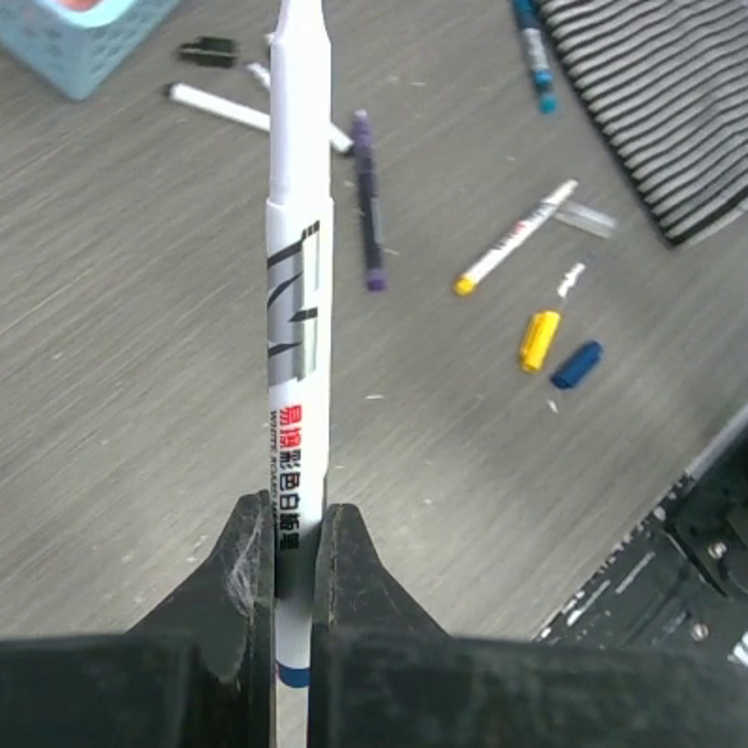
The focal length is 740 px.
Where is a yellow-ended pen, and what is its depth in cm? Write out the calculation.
Location: (544, 327)
Opposite edges: (526, 371), (548, 311)
Size in pixels = √((548 - 526)² + (371 - 311)²) = 64 px
Real size ≈ 4.3 cm
Depth = focal length · real size / size in pixels = 740 · 4.3 / 64 = 49.7 cm
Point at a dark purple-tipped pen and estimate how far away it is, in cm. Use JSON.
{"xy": [363, 140], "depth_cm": 46.3}
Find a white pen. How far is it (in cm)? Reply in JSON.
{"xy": [301, 55], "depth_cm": 9.6}
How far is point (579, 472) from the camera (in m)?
0.475
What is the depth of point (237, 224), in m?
0.437
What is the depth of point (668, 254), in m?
0.526
